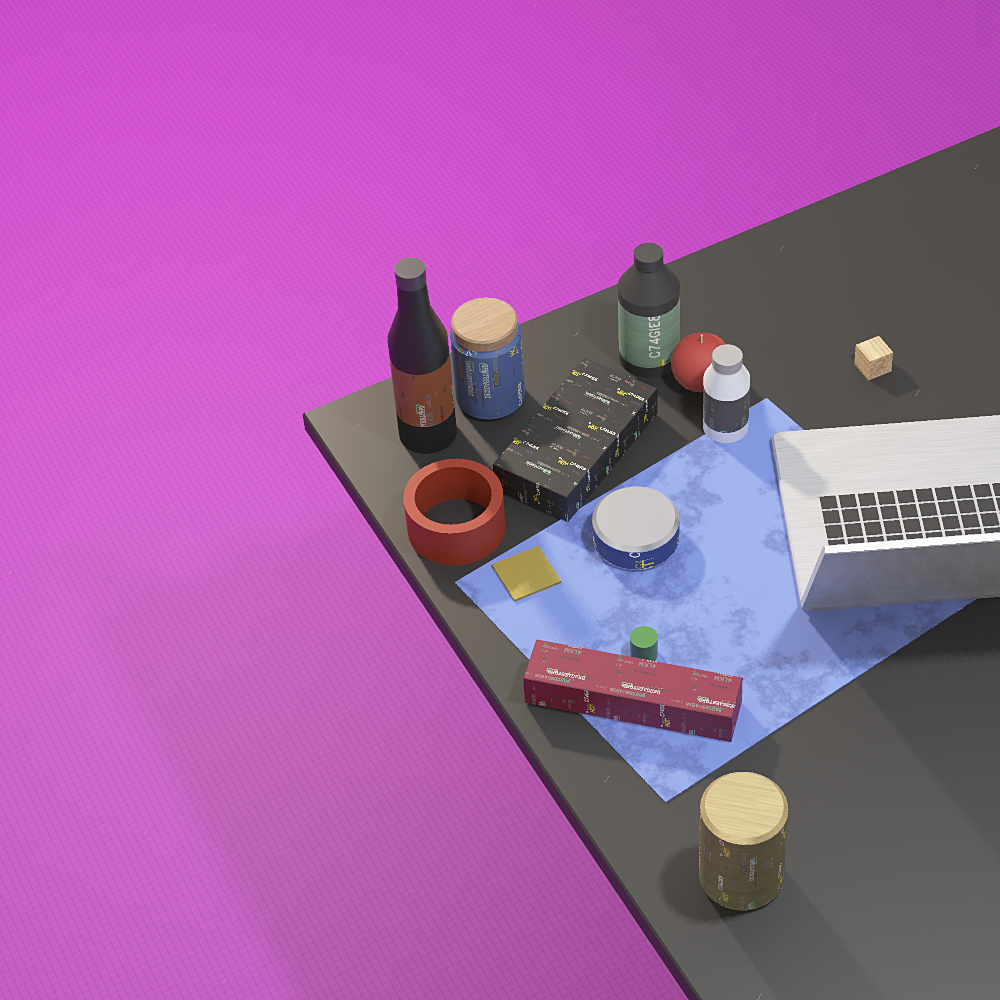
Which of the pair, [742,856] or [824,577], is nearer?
[742,856]

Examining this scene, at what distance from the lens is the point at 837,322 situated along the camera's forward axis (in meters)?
2.564

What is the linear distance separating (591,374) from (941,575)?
17.95 inches

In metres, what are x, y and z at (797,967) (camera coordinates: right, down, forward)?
(0.253, 0.397, 2.051)

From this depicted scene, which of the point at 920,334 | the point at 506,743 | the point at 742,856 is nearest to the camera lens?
the point at 742,856

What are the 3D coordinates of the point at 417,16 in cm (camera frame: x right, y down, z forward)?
(-13.6, -79.7, 397.9)

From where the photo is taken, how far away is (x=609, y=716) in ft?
7.312

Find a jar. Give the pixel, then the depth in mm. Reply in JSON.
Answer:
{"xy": [487, 358], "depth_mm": 2422}

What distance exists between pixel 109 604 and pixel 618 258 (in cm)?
93.4

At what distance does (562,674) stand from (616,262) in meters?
1.437

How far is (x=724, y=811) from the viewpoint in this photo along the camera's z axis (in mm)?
2028

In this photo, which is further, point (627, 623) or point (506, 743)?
point (506, 743)

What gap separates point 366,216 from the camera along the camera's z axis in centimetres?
365.7

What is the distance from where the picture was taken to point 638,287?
2.445 metres

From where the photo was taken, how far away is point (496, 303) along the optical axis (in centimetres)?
244.5

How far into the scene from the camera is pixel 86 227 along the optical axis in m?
3.674

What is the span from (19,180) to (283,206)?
427 millimetres

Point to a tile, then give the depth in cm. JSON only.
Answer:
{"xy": [526, 573], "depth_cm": 235.0}

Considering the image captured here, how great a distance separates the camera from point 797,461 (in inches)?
95.14
